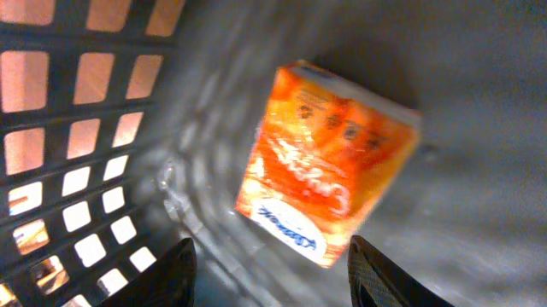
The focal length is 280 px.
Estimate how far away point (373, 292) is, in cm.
7.3
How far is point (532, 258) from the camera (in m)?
0.10
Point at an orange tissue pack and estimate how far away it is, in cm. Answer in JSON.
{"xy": [338, 136], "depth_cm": 9.4}
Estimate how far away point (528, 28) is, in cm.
8.3
